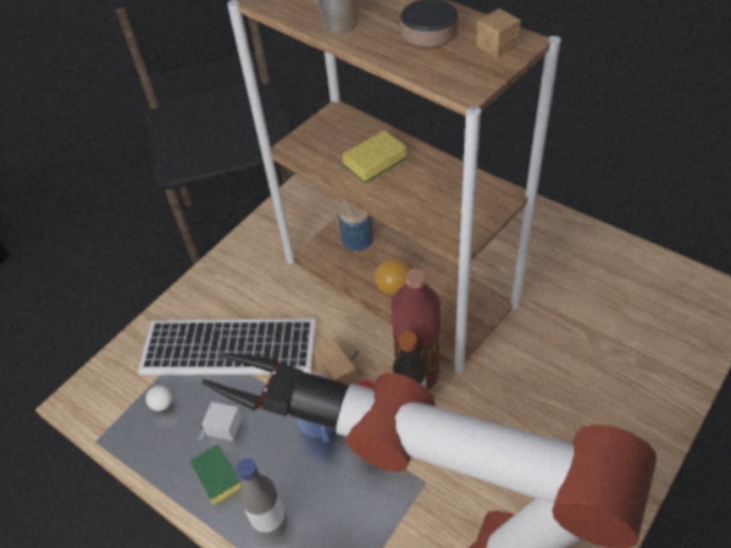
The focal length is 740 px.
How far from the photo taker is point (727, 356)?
147.1cm

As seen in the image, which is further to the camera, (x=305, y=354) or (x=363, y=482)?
(x=305, y=354)

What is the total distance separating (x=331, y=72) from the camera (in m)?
1.484

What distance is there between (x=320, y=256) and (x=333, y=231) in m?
0.083

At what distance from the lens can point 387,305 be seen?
1592mm

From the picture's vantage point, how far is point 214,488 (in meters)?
1.341

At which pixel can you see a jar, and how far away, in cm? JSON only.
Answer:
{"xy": [355, 227], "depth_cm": 162.8}

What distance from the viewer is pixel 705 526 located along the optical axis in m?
1.940

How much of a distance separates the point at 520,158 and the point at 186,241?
4.309ft

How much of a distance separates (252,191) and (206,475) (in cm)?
166.0

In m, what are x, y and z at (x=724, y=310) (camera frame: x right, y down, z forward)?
(0.745, 0.076, 1.542)

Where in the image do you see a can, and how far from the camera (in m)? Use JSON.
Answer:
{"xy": [428, 22], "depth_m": 1.074}

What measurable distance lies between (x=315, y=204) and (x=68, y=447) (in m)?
1.098

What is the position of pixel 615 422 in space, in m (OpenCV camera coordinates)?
(0.471, 0.280, 1.397)

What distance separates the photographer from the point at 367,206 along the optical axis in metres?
1.339

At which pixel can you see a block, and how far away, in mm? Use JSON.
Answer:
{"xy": [334, 363], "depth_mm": 1441}

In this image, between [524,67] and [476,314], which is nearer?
[524,67]

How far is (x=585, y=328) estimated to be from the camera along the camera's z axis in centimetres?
153.6

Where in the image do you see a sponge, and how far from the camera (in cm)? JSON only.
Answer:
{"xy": [375, 156], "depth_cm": 137.7}

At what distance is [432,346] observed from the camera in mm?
1360

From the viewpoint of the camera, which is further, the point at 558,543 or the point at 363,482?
the point at 363,482
